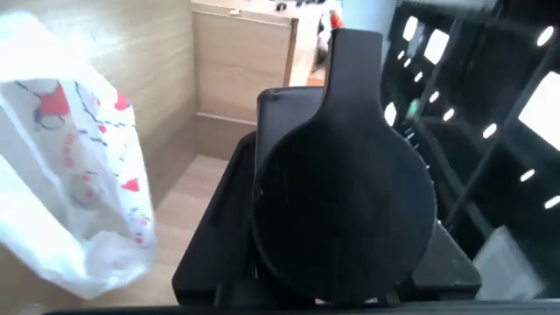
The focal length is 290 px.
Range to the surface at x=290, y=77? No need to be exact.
Approx. 29 inches

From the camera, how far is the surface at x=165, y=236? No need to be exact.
Approx. 21 inches

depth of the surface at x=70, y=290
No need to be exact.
Approx. 16 inches

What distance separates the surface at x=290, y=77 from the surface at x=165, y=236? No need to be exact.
Approx. 18 inches

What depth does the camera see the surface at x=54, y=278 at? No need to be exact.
Approx. 15 inches

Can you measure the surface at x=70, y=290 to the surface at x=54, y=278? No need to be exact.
Approx. 2 inches

